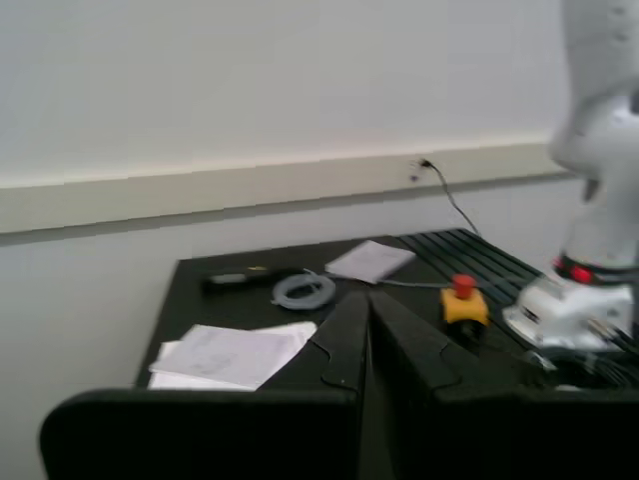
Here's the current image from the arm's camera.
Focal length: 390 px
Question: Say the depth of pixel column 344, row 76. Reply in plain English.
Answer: The range from the camera to pixel column 344, row 76 is 1122 mm.

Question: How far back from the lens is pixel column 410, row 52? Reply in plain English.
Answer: The camera sees pixel column 410, row 52 at a depth of 1153 mm.

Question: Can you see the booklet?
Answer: Yep.

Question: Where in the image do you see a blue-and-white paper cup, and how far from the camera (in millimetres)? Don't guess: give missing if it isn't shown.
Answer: missing

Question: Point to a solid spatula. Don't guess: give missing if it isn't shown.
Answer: missing

